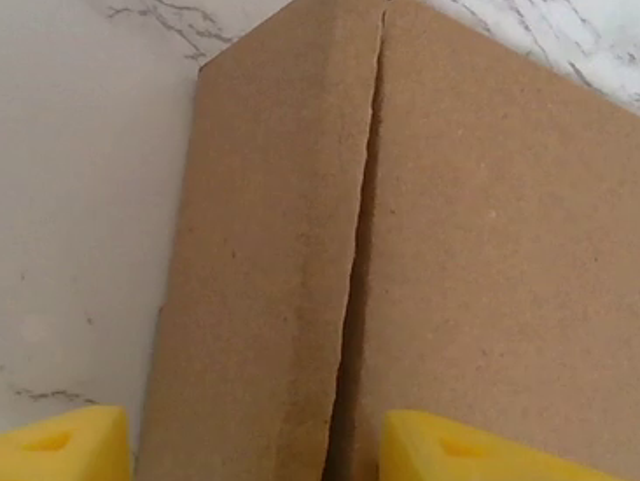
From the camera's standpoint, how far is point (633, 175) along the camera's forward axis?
5.44 inches

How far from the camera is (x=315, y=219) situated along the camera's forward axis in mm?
96

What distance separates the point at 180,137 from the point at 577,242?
0.078 meters

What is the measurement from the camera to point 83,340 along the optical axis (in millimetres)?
122

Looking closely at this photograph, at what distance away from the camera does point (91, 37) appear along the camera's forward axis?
0.127 m

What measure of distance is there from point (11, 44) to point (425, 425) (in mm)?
95

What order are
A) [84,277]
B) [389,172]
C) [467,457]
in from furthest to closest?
[84,277]
[389,172]
[467,457]

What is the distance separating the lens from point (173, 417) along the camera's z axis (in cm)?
11.5

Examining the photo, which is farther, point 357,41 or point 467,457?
point 357,41

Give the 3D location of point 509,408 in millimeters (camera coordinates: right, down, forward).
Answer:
(30, 27, 113)

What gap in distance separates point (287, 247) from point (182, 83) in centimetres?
5.7

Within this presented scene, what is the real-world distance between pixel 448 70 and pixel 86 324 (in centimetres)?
7.7

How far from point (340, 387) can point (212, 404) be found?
0.023 m

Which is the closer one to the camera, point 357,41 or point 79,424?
point 79,424

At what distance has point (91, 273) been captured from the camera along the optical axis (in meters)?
0.124

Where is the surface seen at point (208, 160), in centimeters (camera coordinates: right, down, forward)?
(-2.1, -1.5, 12.7)

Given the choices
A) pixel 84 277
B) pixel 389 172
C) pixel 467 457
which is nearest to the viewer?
pixel 467 457

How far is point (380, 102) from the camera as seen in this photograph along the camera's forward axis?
4.03 inches

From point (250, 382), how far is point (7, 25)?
7.7 cm

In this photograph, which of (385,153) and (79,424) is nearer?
(79,424)

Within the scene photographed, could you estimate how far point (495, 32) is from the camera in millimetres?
201

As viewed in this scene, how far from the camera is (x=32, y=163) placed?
119 mm

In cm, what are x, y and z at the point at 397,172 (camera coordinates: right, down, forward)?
(1.1, -1.0, 10.3)
